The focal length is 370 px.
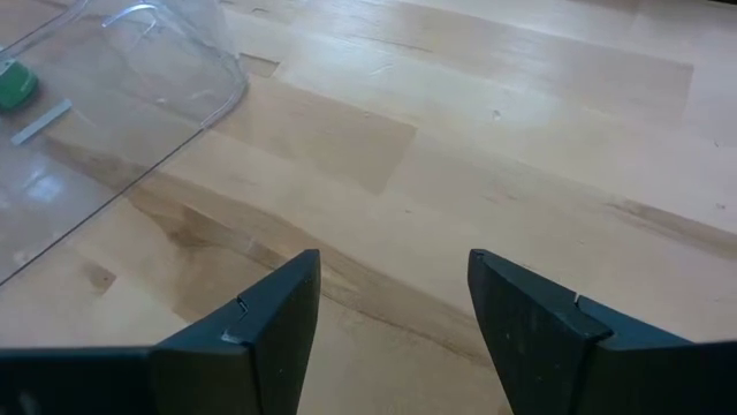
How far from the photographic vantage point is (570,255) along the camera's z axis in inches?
6.02

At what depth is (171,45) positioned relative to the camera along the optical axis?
9.73 inches

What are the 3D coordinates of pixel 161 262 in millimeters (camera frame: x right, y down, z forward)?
(-97, 27, 176)

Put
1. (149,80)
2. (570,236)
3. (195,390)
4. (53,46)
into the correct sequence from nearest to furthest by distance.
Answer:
(195,390) → (570,236) → (149,80) → (53,46)

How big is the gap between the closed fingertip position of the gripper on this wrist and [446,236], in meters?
0.060

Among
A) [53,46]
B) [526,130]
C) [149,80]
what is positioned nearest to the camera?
[526,130]

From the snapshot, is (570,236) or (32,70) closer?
(570,236)

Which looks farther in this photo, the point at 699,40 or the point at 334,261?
the point at 699,40

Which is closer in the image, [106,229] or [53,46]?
[106,229]

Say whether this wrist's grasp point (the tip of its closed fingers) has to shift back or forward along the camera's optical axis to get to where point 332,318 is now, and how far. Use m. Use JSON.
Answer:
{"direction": "forward", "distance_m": 0.045}

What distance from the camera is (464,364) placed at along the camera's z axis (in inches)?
5.52

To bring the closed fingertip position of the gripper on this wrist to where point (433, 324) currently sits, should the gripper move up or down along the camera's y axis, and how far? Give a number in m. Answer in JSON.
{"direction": "down", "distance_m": 0.028}

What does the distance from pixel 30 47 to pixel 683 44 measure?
41.3cm

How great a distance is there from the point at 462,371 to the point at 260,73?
19.3 cm

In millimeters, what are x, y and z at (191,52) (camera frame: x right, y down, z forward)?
(-114, -99, 241)

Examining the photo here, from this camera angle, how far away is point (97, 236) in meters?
0.187

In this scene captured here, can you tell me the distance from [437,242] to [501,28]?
0.138 meters

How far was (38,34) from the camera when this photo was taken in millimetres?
272

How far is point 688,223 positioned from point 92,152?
0.298m

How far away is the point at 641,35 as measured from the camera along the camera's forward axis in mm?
199

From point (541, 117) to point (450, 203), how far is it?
0.066m

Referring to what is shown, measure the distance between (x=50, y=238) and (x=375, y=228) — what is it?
0.168 meters

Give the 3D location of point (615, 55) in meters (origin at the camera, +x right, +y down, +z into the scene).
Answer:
(0.131, -0.079, 0.195)

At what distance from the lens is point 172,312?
164 mm

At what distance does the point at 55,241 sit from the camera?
18.9 cm

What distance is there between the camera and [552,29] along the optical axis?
0.210 metres

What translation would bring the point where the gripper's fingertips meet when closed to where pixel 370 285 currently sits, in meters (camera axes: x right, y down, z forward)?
(-0.009, 0.015, 0.049)
